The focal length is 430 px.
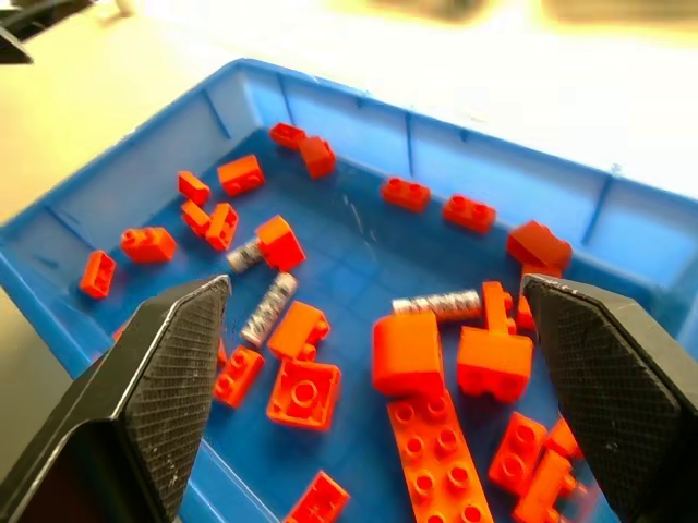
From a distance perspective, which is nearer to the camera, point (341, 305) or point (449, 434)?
point (449, 434)

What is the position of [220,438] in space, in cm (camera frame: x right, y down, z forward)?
(-6.0, 8.7, 21.0)

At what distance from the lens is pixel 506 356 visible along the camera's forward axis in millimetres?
180

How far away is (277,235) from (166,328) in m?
0.186

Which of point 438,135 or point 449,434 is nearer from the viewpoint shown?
point 449,434

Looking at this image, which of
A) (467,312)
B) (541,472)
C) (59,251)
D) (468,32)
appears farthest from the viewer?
(468,32)

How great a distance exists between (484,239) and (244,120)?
21.7cm

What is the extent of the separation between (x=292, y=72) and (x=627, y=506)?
0.297m

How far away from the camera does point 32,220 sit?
27.4 cm

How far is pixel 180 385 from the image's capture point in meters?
0.072

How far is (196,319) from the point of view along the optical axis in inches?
3.20

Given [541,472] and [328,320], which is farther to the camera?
[328,320]

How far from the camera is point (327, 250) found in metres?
0.270

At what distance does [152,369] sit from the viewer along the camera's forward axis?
2.49 inches

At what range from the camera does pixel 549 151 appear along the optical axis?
206mm

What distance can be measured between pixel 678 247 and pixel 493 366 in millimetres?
104

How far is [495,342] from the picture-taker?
0.605 feet

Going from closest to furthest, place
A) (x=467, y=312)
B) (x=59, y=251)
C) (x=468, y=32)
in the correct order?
(x=467, y=312) → (x=59, y=251) → (x=468, y=32)

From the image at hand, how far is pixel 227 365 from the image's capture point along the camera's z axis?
0.755 feet

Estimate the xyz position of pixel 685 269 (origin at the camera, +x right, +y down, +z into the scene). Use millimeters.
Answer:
(157, 4, 195)

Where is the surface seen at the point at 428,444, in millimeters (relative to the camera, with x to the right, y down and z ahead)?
(36, 78, 182)

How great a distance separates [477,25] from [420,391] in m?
0.352
